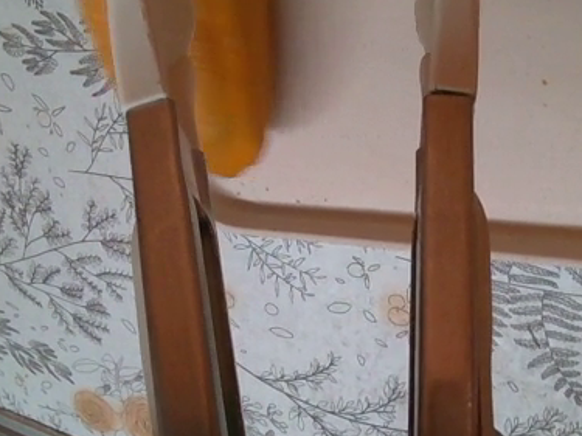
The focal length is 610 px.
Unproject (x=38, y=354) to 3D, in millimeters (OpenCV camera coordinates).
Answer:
(-142, 77, 340)

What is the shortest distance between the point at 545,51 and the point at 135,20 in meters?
0.132

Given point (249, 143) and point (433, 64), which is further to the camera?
point (249, 143)

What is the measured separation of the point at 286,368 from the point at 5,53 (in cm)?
18.6

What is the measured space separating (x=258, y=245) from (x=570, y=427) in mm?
137

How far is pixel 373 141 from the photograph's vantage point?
0.208 m

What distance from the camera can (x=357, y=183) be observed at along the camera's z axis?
215 mm

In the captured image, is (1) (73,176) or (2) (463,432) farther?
(1) (73,176)

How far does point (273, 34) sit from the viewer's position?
7.96 inches

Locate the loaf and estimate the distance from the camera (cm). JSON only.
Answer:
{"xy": [232, 19], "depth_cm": 18.4}

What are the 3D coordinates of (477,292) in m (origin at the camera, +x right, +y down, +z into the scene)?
(0.024, 0.010, 0.076)

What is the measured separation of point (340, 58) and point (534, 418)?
5.79 inches

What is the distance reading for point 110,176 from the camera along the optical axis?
0.271m

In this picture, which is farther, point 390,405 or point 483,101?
point 390,405

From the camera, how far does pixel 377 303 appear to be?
0.230 m

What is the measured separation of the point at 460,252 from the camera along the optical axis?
7.6cm

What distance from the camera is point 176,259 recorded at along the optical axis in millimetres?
79

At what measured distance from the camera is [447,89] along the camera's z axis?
0.082m
